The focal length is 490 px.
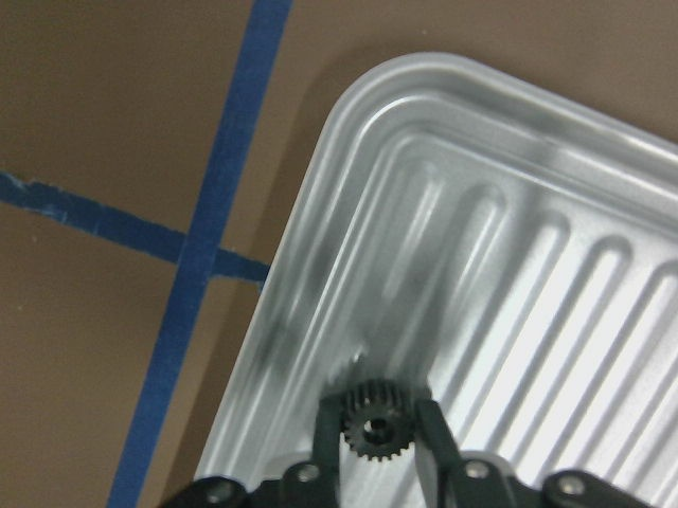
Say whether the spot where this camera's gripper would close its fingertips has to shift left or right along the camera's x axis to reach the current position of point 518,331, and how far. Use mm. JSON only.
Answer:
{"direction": "right", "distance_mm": 41}

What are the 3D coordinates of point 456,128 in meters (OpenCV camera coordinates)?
(0.030, -0.033, 0.133)

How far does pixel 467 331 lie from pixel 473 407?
0.03 meters

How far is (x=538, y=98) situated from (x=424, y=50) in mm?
33

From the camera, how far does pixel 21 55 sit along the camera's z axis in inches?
5.19

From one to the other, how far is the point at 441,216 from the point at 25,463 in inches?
6.15

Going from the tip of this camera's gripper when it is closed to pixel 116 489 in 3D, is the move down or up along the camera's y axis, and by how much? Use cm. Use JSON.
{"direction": "down", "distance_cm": 1.9}

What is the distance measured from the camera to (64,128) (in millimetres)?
136

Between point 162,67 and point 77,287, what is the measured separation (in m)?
0.07

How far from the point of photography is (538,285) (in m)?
0.14

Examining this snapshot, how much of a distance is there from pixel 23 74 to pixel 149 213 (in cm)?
5.0

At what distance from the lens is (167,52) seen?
0.13 meters

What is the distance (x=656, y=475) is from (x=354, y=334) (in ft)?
0.36

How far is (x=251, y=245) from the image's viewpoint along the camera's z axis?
0.14 metres

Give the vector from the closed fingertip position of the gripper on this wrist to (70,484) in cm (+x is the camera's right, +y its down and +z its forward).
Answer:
(-10.2, 1.8, 0.2)

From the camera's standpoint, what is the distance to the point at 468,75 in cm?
12.8

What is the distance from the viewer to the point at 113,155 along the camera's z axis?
13.7 centimetres

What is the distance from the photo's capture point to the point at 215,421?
0.15 metres

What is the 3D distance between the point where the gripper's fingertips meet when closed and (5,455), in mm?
123

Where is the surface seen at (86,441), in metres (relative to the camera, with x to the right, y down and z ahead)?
(-0.084, 0.062, 0.158)

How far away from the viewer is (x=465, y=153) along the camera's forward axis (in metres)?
0.13

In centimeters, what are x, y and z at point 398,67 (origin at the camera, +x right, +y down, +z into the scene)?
(1.4, -4.8, 12.9)
